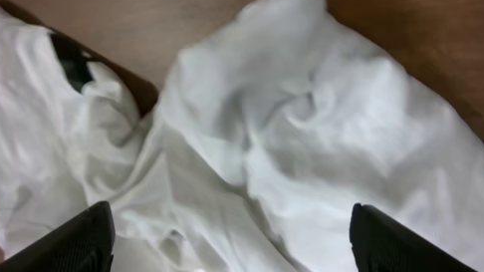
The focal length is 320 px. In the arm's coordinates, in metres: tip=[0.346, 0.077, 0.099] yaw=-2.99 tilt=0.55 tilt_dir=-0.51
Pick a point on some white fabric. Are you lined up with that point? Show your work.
White fabric: pixel (294, 131)
Where the gripper would land: (312, 150)
Gap right in the picture ≈ -0.011 m
Gap up in the picture ≈ 0.010 m
Picture right, in the arm's axes = (cos(yaw), sin(yaw)) = (cos(-2.99), sin(-2.99)) = (-0.989, -0.151)
Picture up, in the arm's axes = (-sin(yaw), cos(yaw)) = (0.151, -0.989)
Move = gap right × picture right + gap up × picture up = -0.011 × (-0.989, -0.151) + 0.010 × (0.151, -0.989) = (0.012, -0.008) m
Goal = tip + move = (0.346, 0.077) + (0.012, -0.008) = (0.358, 0.069) m
Distance to move = √(0.012² + (-0.008)²) = 0.014 m
Lined up (within 0.02 m)? 0.014 < 0.02, so yes
